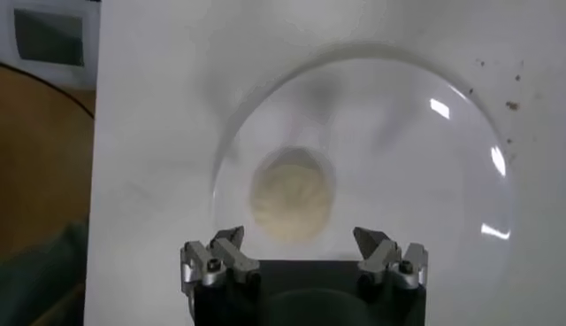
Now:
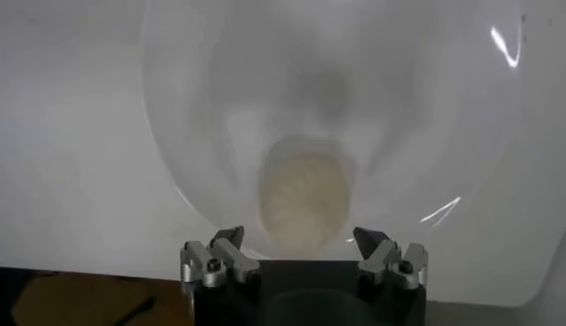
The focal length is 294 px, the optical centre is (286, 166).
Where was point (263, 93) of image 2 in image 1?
[299, 222]
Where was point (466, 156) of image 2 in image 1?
[477, 256]
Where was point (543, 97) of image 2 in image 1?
[540, 198]
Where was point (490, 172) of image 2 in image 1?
[502, 267]
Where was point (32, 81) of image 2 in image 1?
[134, 229]
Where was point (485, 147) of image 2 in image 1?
[492, 248]
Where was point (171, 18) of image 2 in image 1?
[230, 180]
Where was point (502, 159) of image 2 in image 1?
[513, 253]
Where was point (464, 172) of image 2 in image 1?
[477, 270]
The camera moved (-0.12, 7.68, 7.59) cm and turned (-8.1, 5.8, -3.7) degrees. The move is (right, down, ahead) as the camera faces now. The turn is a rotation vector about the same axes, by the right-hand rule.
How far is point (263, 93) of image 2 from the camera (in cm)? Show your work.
Match in image 1: (299, 222)
Lens distortion: small
With the camera's turn undone = (299, 222) rotated by (8.1, -5.8, 3.7) degrees = (267, 180)
Parallax in y = 180 - 93 = 87 px
Pixels from centre = 180 - 166 = 14 px
Depth = (focal length * move down - pixels from centre * move ahead) / parallax = (294 * 7.68 - 14 * 7.59) / 87 = (2257.92 - 106.26) / 87 = 2151.66 / 87 = 24.7 cm
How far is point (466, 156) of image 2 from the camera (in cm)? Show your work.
Match in image 1: (477, 256)
Lens distortion: small
With the camera's turn undone = (477, 256) rotated by (8.1, -5.8, 3.7) degrees = (427, 219)
Parallax in y = 219 - 156 = 63 px
Pixels from centre = 219 - 166 = 53 px
Depth = (focal length * move down - pixels from centre * move ahead) / parallax = (294 * 7.68 - 53 * 7.59) / 63 = (2257.92 - 402.27) / 63 = 1855.65 / 63 = 29.5 cm
